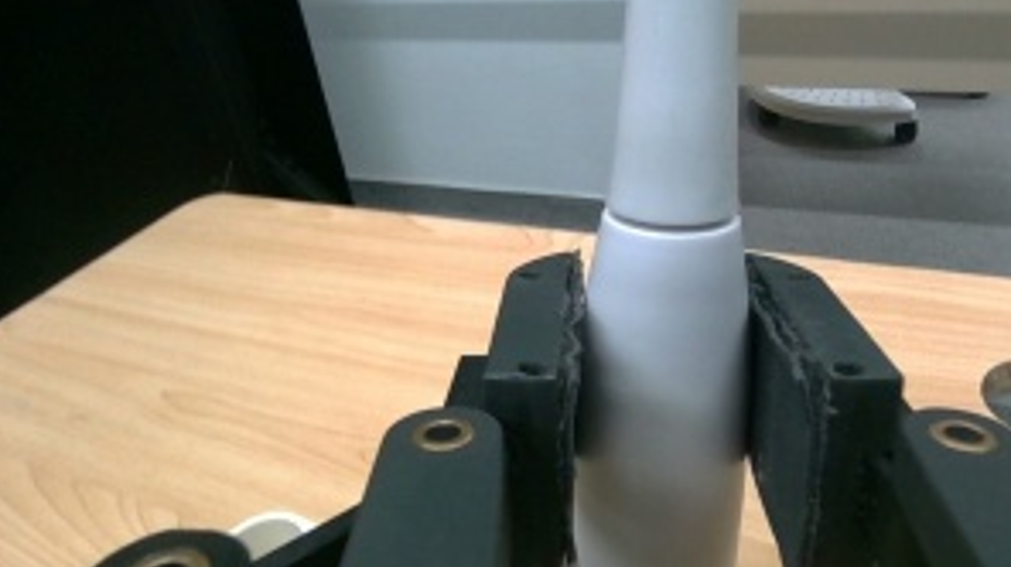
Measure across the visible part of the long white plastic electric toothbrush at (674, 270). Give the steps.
True size ≈ 1.8 cm
Opposite edges: (595, 266), (742, 275)
Size in pixels = √((742 − 595)² + (275 − 266)²) = 147 px
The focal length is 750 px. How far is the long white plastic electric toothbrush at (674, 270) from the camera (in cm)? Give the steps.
Depth = focal length × true size ÷ size in pixels = 750 × 1.8 ÷ 147 = 9.2 cm
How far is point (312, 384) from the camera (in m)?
0.356
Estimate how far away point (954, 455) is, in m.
0.066
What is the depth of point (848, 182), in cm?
161.9
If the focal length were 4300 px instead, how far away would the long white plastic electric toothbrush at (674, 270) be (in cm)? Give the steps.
Depth = focal length × true size ÷ size in pixels = 4300 × 1.8 ÷ 147 = 52.7 cm
